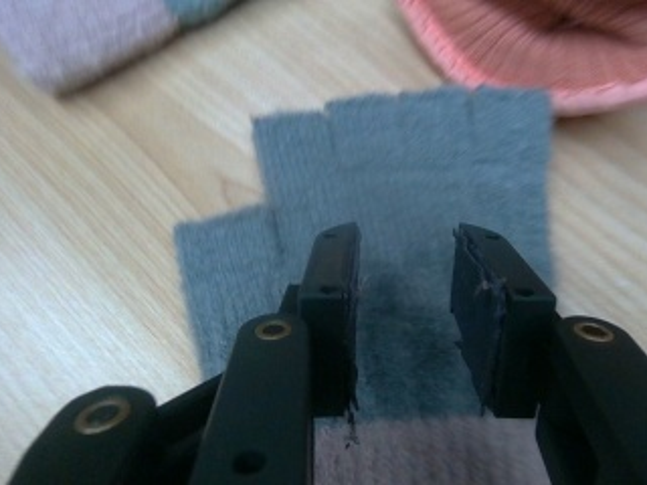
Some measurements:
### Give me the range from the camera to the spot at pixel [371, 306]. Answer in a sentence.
The spot at pixel [371, 306] has a depth from the camera of 10.7 cm.

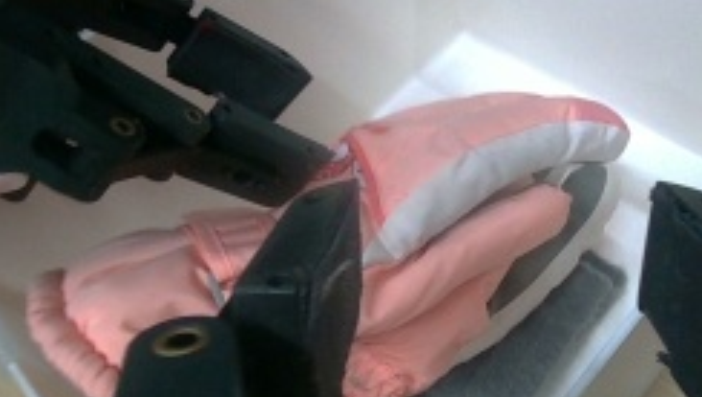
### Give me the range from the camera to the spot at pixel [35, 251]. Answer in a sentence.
The spot at pixel [35, 251] has a depth from the camera of 26.8 cm.

